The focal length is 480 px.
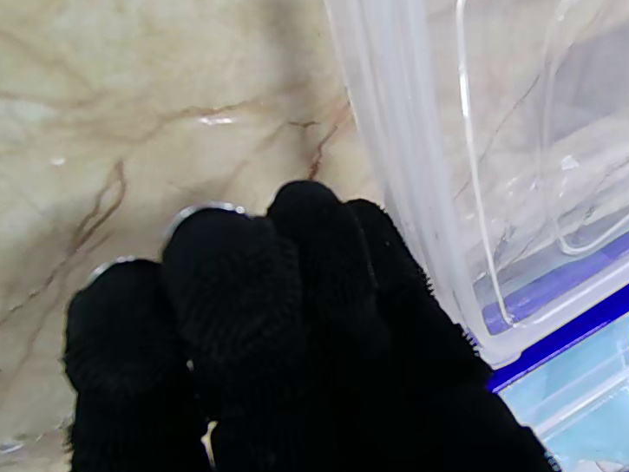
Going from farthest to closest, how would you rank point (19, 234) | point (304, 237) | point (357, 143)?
point (357, 143) > point (19, 234) > point (304, 237)

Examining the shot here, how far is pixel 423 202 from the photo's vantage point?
151mm

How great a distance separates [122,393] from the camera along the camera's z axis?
0.087 m

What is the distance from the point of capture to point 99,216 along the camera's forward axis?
12.0 centimetres

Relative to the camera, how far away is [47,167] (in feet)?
0.356

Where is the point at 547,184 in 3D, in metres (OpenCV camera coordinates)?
(0.094, -0.021, 0.180)

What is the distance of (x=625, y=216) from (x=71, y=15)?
0.762 ft

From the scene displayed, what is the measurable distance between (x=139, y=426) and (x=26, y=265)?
5.6 cm

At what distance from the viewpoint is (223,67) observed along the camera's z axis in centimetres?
10.9

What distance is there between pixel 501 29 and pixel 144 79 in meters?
0.094

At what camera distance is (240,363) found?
0.257ft

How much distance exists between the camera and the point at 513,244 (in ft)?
0.632

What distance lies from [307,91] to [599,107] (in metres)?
0.117

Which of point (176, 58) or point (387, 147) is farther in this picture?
point (387, 147)

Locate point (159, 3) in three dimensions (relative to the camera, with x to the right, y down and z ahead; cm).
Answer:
(-2.9, -4.4, 9.7)

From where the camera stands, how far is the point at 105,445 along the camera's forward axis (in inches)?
3.39

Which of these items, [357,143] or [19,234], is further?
[357,143]

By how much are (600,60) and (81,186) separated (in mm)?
160

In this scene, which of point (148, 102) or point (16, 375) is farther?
point (16, 375)

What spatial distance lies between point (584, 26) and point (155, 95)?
0.415 ft

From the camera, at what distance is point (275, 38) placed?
0.109m

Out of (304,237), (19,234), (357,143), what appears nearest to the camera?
(304,237)

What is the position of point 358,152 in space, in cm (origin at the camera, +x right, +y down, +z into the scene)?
(1.3, -2.4, 13.7)
